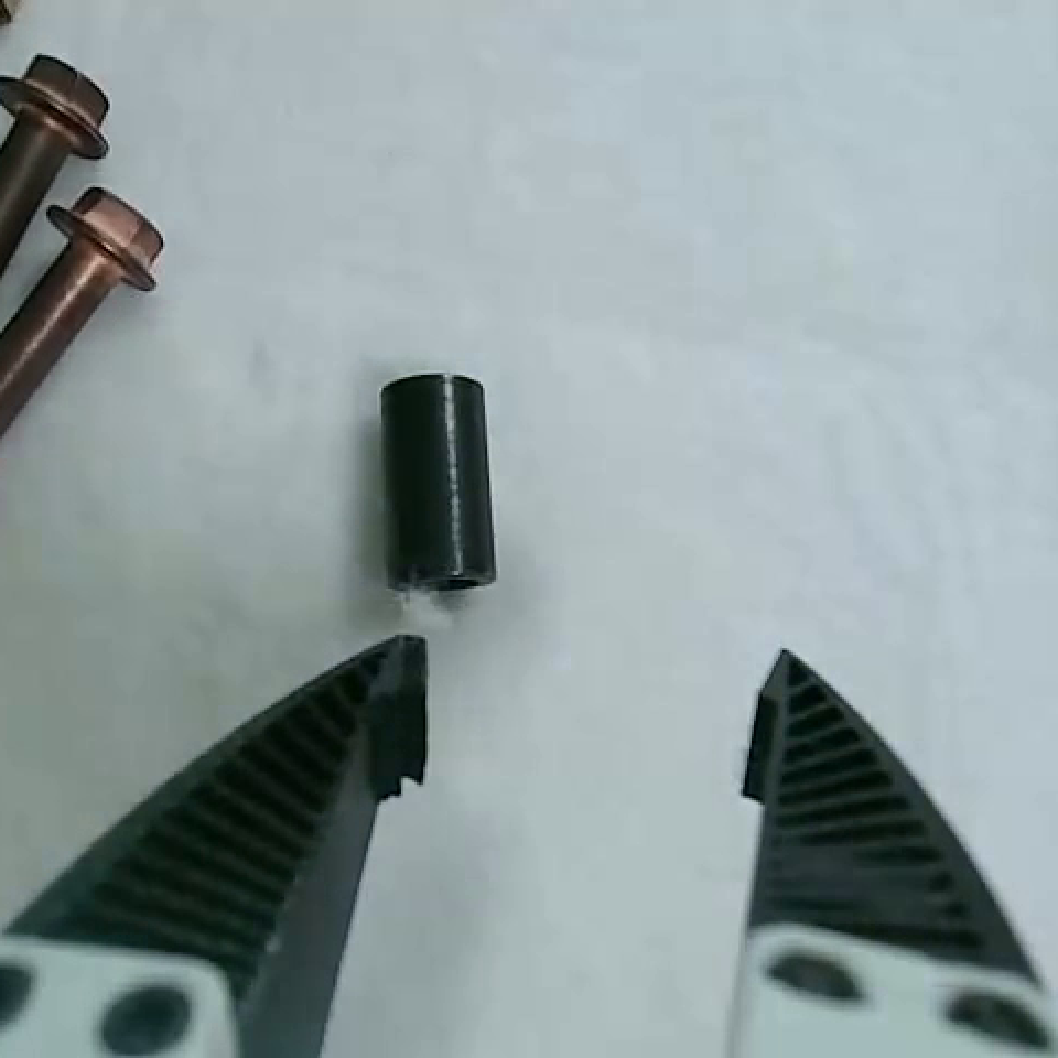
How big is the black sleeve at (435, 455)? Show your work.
Real size ≈ 3.5 cm
Opposite edges: (432, 373), (442, 589)
Size in pixels = √((442 − 432)² + (589 − 373)²) = 216 px
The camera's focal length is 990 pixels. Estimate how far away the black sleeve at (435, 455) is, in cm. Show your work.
Distance from the camera = focal length × real size ÷ size in pixels = 990 × 3.5 ÷ 216 = 16.0 cm
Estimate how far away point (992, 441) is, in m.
0.183
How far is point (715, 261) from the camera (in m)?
0.186
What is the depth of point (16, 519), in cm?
17.0
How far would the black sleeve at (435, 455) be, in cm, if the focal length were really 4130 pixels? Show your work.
Distance from the camera = focal length × real size ÷ size in pixels = 4130 × 3.5 ÷ 216 = 66.9 cm
